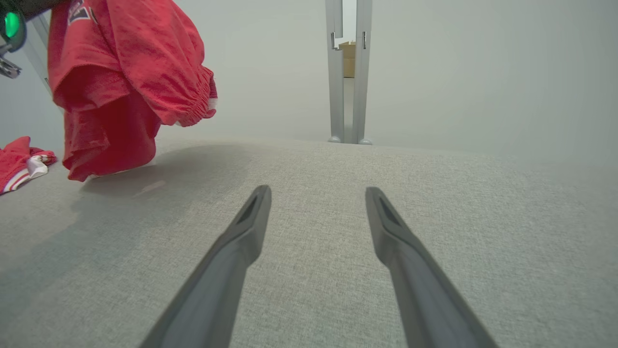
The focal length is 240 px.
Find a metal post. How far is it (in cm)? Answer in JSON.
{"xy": [336, 84], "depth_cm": 60.6}
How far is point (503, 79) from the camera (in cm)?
49.5
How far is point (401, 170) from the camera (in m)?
0.293
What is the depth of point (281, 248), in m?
0.201
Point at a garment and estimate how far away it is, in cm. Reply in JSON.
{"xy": [126, 72], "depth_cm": 18.7}
